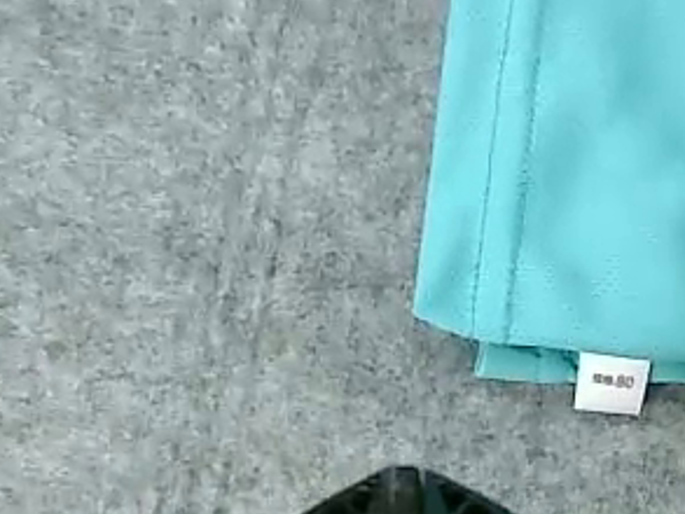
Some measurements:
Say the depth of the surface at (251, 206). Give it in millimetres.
232mm
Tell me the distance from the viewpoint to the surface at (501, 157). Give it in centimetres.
22.1cm
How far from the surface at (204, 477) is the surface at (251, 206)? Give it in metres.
0.059m
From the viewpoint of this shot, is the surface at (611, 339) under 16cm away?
No
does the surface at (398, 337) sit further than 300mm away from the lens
No
